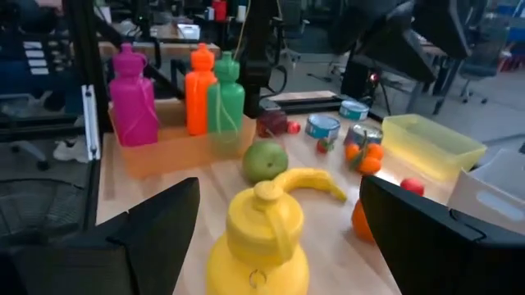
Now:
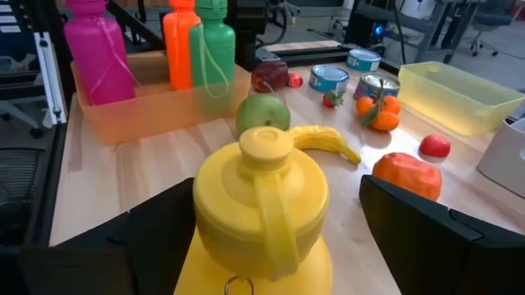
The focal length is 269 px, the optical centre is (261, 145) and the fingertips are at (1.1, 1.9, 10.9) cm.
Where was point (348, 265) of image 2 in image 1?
[332, 283]
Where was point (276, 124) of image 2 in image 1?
[276, 167]
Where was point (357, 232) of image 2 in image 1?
[340, 257]
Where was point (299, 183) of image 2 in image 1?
[287, 213]
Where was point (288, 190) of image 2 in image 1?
[283, 217]
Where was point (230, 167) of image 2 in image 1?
[248, 203]
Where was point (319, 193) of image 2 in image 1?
[297, 218]
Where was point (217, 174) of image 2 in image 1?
[240, 206]
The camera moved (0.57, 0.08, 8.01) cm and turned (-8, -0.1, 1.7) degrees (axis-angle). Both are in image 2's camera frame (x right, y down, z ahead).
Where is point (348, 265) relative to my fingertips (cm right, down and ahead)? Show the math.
Match in image 1: (332, 283)
Lens distortion: small
Without the rotation = (332, 283) rotated by (8, 0.1, -1.7) degrees = (332, 237)
Parallax in y = 237 - 265 = -28 px
Pixels from centre = 237 - 145 = 92 px
Depth = (focal length * move down - pixels from centre * move ahead) / parallax = (269 * 0.08 - 92 * 8.01) / (-28) = (21.52 - 736.92) / (-28) = -715.4 / (-28) = 25.6 cm
Right of the camera ≈ 8.3 cm
Down from the camera ≈ 11.6 cm
Offset = (right, down, depth) - fingertips = (8.3, 11.6, 25.6) - (1.1, 1.9, 10.9) = (7.2, 9.7, 14.7) cm
Is that point where the fingertips would close? no
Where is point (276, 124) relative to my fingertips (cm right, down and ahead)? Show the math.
Match in image 1: (276, 167)
Lens distortion: small
Without the rotation = (276, 167) rotated by (8, 0.1, -1.7) degrees = (277, 129)
Parallax in y = 129 - 124 = 5 px, too small to triangulate
Depth ≈ 37.4 cm
Right of the camera = (x - centre x) * depth / focal length = (276 - 261) * 37.4 / 269 = 2.1 cm
Down from the camera = (y - centre y) * depth / focal length = (124 - 145) * 37.4 / 269 = -2.9 cm
Offset = (right, down, depth) - fingertips = (2.1, -2.9, 37.4) - (1.1, 1.9, 10.9) = (1.0, -4.8, 26.5) cm
Is that point where the fingertips would close? no
